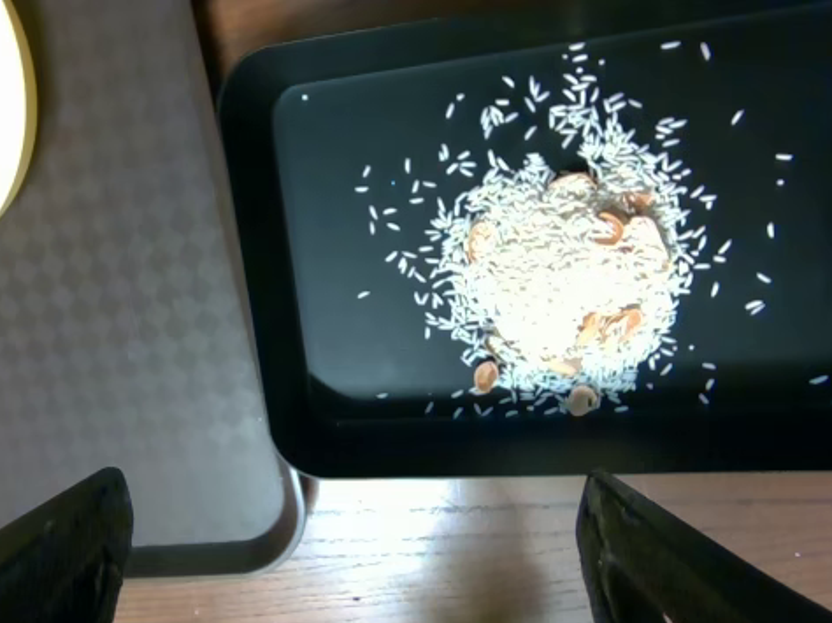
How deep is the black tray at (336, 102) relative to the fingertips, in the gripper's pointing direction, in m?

Measured along the approach axis, the fingertips are short of the black tray at (336, 102) by 0.201 metres.

